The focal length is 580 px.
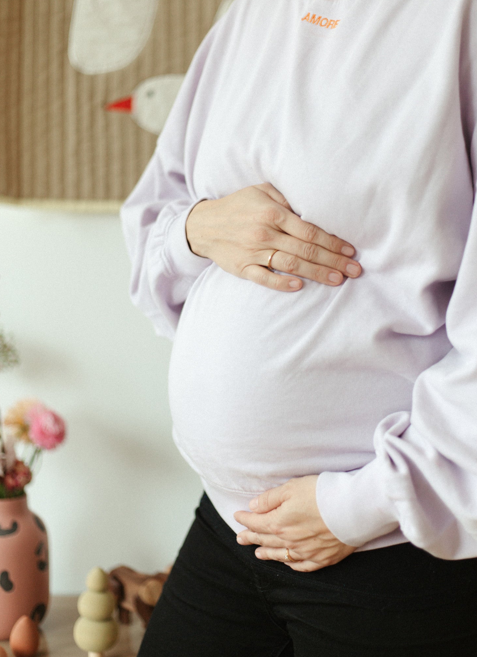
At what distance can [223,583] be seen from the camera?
0.73 m

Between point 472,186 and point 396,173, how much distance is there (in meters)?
0.08

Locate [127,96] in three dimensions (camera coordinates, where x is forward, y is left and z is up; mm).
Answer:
(1303, 250, 525)

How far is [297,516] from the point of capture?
1.95 ft

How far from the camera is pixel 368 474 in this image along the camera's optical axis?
0.55 m

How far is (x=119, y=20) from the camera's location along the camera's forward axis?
130 cm

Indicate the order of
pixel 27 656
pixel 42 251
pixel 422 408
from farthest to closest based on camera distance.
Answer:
pixel 42 251 → pixel 27 656 → pixel 422 408

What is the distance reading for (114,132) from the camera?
1.31m

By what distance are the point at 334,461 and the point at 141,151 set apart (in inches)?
37.5

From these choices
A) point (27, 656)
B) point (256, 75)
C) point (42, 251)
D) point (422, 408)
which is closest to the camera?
point (422, 408)

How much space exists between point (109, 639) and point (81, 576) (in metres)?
0.39

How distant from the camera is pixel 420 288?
56 centimetres

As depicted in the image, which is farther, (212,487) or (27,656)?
(27,656)

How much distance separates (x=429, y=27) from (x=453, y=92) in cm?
9

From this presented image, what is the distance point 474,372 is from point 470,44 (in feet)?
1.02

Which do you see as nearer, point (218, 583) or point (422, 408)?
point (422, 408)

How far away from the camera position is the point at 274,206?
2.11 ft

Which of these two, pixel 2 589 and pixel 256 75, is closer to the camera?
pixel 256 75

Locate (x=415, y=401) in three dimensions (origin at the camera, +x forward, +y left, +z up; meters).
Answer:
(0.55, -0.17, -0.07)

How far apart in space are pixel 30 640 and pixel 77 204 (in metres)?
0.91

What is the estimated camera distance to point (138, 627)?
1291 mm

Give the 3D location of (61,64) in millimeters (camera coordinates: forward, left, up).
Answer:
(1305, 400, 597)

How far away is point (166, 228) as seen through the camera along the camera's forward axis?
32.5 inches
